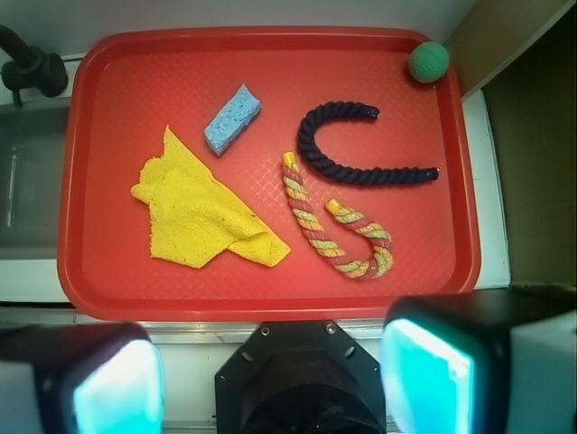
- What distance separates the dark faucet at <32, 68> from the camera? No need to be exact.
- 27 centimeters
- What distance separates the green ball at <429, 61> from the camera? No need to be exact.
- 28 centimeters
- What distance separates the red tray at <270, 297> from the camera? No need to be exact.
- 28 centimeters
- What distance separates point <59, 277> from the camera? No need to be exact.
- 26 centimeters
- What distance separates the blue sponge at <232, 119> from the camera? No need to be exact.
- 29 centimeters
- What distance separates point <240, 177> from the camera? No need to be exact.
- 29 centimeters
